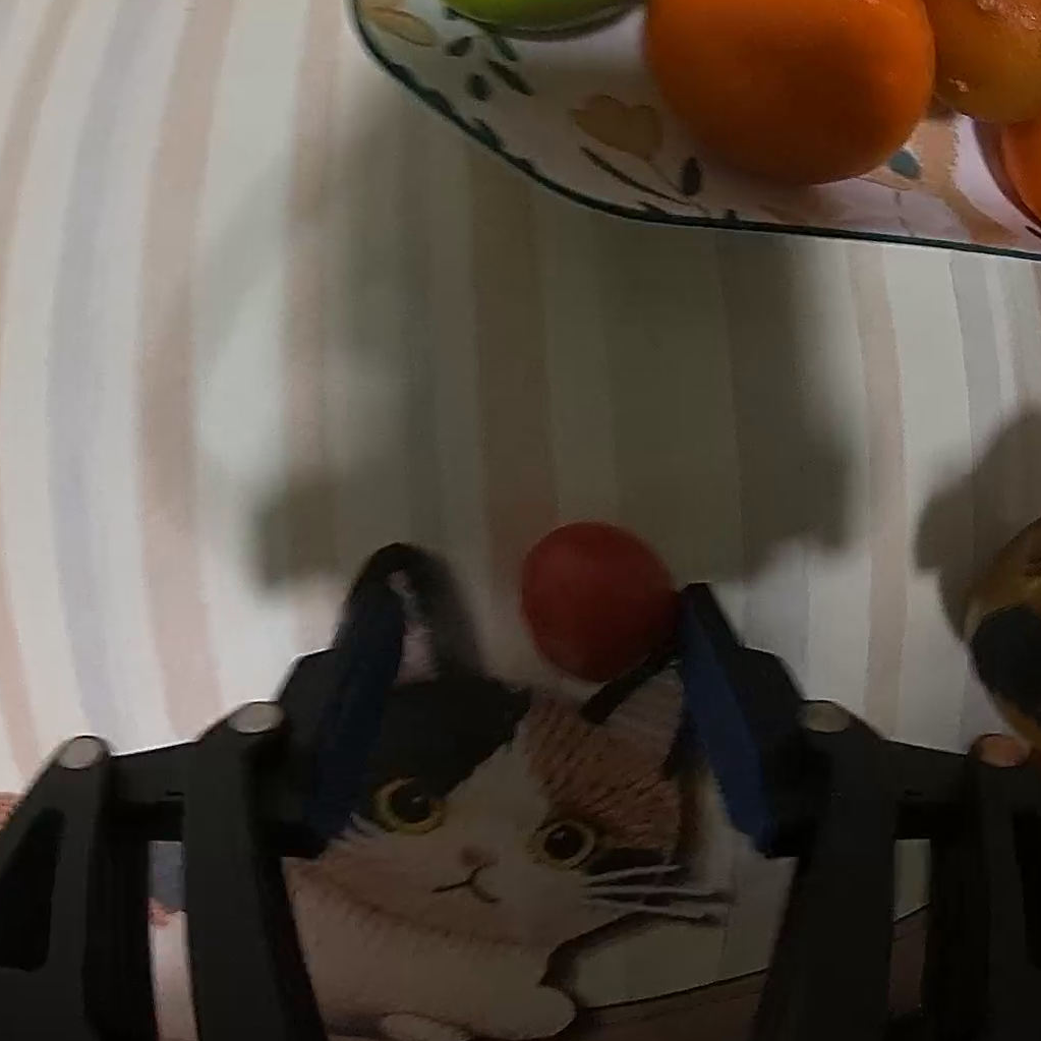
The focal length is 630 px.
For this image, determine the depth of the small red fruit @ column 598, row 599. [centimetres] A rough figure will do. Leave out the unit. 12
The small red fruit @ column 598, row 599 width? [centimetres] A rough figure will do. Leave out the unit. 3
